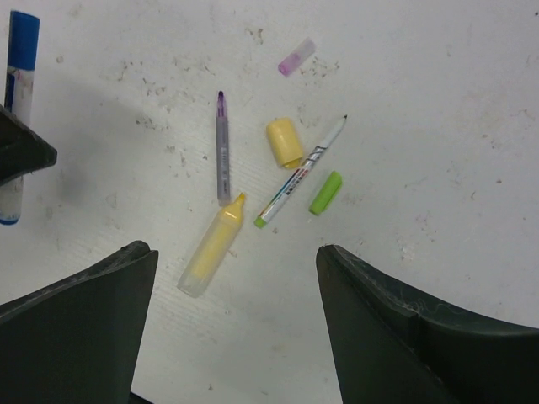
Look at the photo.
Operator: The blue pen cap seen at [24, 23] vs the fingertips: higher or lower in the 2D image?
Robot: higher
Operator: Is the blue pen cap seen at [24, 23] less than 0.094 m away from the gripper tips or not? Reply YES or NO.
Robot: NO
